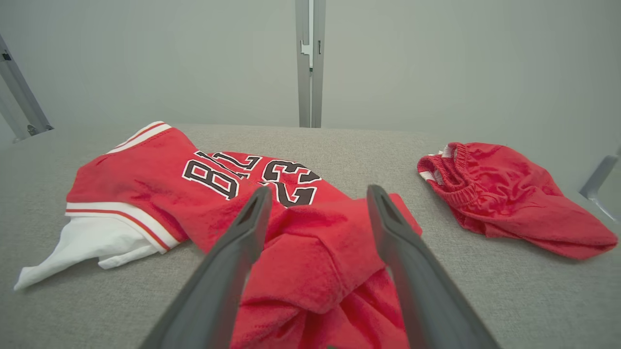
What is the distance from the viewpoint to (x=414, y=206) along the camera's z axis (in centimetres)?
28.6

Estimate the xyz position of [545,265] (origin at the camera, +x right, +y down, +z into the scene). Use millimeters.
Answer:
(232, 91, 225)

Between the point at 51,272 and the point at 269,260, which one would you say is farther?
the point at 51,272

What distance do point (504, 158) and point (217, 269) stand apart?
386mm

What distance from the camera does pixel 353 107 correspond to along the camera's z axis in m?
0.767

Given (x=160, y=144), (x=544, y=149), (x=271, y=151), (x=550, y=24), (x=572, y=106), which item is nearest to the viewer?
(x=160, y=144)

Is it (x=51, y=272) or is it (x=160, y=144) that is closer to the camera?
(x=51, y=272)

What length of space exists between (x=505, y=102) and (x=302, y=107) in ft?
2.071

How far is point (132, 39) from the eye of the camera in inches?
27.38

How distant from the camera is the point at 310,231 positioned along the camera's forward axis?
16.5cm

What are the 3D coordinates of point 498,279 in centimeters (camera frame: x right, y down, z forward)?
(17.4, 9.8, 21.4)

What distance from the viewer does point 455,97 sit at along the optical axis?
0.726m

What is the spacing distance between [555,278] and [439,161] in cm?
17.0

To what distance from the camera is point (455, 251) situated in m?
0.237

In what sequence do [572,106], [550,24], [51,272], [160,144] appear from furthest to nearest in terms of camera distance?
[572,106], [550,24], [160,144], [51,272]

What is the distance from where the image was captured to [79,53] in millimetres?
724

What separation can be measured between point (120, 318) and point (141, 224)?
0.257 ft

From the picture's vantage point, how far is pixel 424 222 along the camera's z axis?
0.873 ft

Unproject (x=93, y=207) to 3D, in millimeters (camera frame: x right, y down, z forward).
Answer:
(-239, 38, 257)

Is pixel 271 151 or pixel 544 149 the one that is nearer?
pixel 271 151

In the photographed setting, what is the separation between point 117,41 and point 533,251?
1.058m

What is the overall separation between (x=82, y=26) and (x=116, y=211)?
0.815m

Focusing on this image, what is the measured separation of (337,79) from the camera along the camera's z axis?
0.725 m
